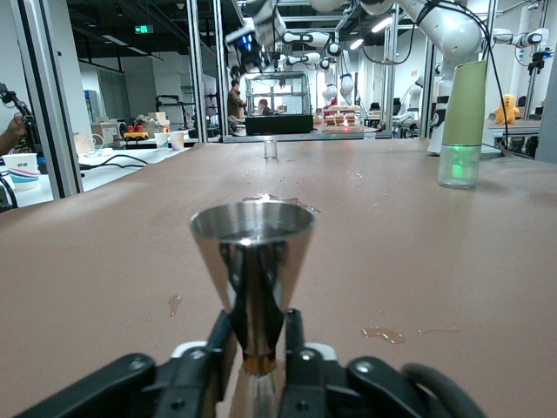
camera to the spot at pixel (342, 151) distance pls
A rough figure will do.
129 cm, roughly.
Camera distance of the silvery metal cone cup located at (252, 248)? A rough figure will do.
Maybe 11 cm.
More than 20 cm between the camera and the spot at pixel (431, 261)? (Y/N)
Y
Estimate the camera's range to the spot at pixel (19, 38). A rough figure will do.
It's roughly 54 cm from the lens.
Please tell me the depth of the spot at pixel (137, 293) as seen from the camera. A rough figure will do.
Approximately 31 cm.
